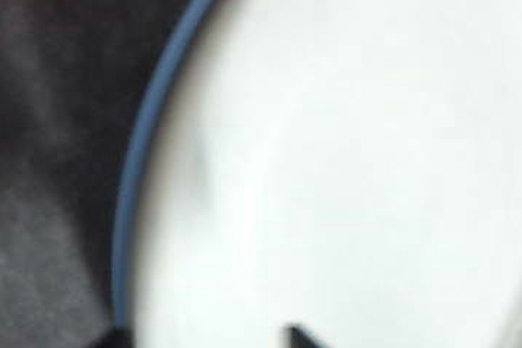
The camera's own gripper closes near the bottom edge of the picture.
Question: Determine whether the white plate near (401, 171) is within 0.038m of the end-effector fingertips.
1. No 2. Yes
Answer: 1. No

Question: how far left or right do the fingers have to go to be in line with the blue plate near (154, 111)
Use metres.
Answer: left: 0.013m

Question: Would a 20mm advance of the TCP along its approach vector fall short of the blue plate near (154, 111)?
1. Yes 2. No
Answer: 1. Yes

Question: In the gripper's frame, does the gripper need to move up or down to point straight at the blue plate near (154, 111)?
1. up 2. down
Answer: 1. up

